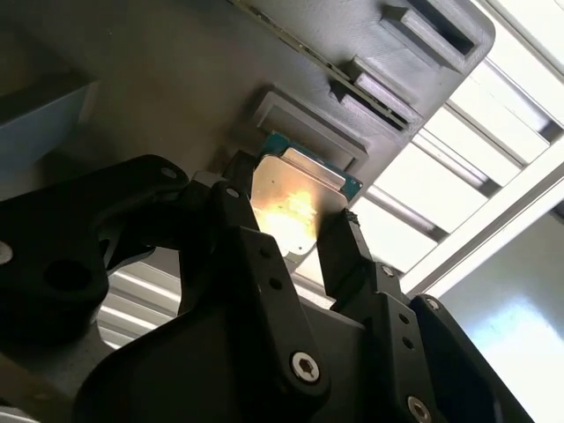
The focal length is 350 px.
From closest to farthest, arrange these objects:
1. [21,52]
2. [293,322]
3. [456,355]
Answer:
1. [293,322]
2. [456,355]
3. [21,52]

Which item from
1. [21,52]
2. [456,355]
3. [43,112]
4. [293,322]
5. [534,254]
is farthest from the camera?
[534,254]

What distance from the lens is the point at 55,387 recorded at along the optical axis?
5.5cm

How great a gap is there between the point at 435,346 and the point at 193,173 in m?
0.14

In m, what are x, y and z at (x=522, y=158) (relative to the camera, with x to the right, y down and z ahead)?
(0.133, -0.029, 0.190)

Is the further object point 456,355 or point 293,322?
point 456,355

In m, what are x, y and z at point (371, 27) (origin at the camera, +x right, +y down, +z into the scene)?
(0.038, -0.078, 0.148)

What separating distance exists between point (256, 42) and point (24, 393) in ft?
0.47

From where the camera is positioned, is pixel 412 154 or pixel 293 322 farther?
pixel 412 154

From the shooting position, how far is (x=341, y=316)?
91 mm

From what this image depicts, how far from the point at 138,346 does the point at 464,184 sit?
0.19 metres

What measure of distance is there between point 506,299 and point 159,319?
286 mm

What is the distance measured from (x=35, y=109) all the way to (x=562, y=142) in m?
0.25

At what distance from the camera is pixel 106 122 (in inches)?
6.70

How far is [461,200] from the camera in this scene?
0.673 ft

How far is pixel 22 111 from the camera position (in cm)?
11.9

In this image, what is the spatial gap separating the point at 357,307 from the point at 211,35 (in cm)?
12.6

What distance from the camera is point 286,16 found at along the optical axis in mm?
146

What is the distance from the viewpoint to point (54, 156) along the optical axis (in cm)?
18.0

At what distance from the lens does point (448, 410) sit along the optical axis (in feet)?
0.29

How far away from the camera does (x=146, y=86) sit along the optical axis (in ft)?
0.53

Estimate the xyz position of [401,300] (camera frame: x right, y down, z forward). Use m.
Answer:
(0.037, 0.028, 0.108)
